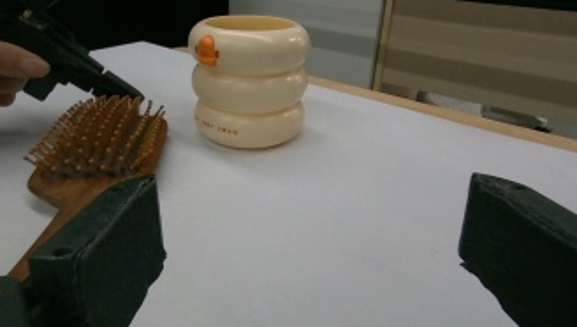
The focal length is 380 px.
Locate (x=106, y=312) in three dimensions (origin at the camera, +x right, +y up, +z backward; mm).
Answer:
(-34, -28, -70)

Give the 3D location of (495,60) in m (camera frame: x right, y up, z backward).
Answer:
(0.697, 0.347, -1.306)

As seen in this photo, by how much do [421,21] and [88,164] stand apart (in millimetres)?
1389

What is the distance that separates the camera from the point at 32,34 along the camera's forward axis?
28.3cm

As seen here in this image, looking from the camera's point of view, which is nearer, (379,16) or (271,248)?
(271,248)

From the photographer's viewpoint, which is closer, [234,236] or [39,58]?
[234,236]

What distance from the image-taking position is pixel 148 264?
0.090 metres

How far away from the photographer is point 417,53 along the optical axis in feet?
4.741

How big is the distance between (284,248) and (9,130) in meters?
0.294

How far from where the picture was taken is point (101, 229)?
71 millimetres

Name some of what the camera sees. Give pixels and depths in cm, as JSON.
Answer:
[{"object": "brush", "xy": [101, 136], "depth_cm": 26.3}]

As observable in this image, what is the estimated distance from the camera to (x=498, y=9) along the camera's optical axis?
4.056 ft

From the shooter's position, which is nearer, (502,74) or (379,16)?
(502,74)

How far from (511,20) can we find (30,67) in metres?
1.362

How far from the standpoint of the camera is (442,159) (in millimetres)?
339

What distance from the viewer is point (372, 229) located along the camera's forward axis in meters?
0.247

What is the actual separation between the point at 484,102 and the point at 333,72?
1.968 ft

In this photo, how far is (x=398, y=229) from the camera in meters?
0.248
